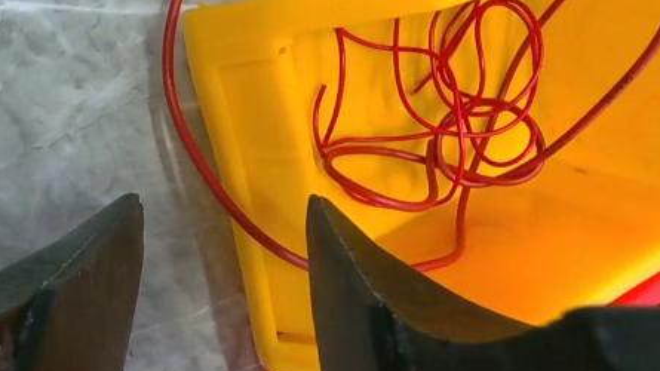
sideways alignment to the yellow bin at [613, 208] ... right by 15 centimeters
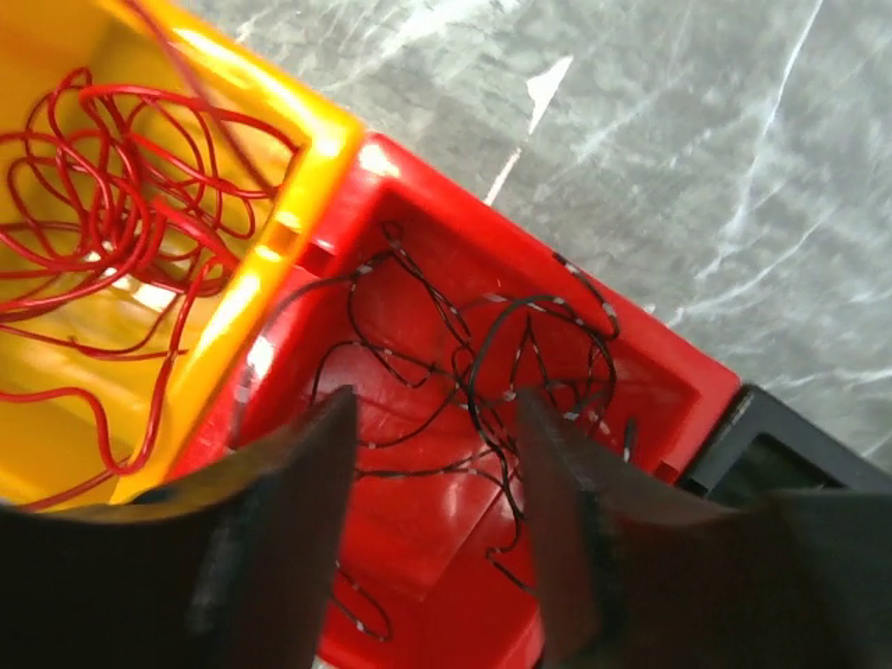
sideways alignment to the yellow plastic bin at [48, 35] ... left by 12 centimeters
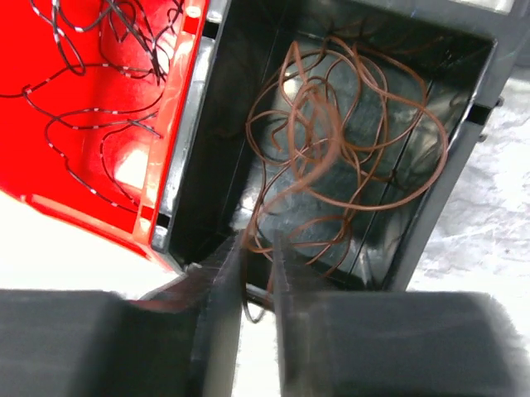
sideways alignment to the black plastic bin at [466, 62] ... right by 9 centimeters
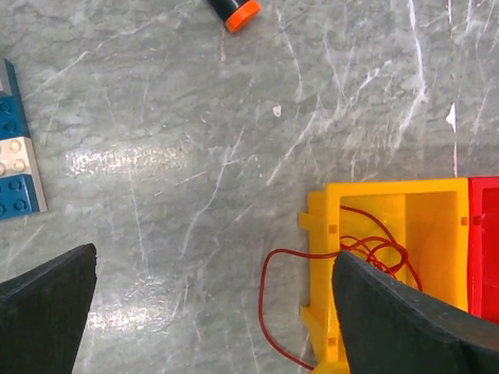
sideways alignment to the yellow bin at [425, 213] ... right by 18 centimeters
